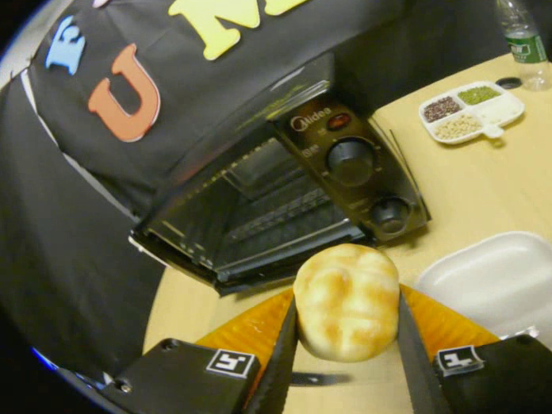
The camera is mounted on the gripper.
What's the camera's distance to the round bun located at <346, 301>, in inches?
4.5in
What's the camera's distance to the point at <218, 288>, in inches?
14.3in
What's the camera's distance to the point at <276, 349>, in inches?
3.4in
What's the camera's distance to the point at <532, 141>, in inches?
7.4in
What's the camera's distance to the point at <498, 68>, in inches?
11.8in
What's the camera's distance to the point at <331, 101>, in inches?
6.2in
